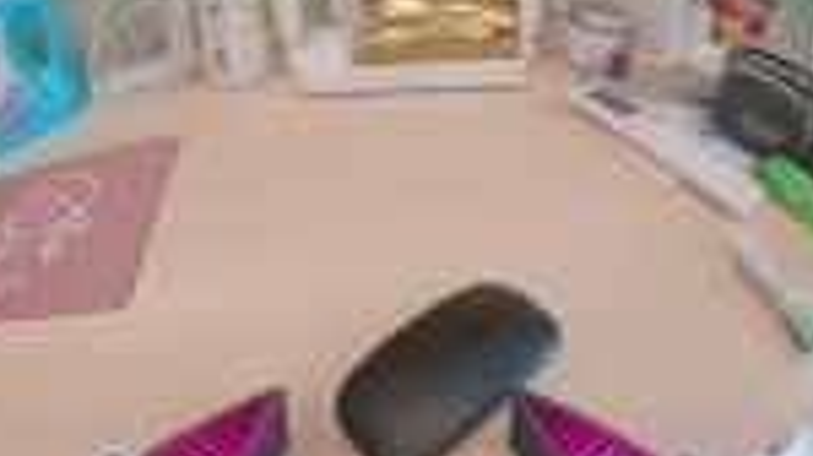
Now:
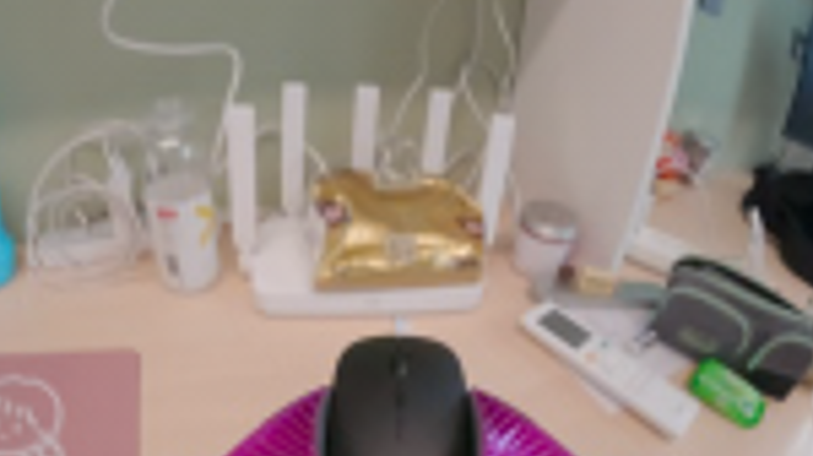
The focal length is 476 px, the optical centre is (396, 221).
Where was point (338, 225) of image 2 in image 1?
[374, 0]
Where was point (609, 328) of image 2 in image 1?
[663, 110]
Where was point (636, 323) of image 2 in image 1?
[694, 115]
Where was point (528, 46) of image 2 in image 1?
out of view
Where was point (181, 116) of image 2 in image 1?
out of view
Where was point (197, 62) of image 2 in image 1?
out of view
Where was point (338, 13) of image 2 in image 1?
out of view
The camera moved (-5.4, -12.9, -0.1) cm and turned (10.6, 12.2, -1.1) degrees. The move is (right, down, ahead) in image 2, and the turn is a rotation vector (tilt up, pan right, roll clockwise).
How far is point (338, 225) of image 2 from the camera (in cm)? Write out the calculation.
Match in image 1: (374, 0)
Lens distortion: too large to triangulate
Depth by eye ≈ 41.4 cm
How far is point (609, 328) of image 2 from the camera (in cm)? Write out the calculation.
Match in image 1: (663, 110)
Lens distortion: too large to triangulate
Depth by eye ≈ 44.5 cm
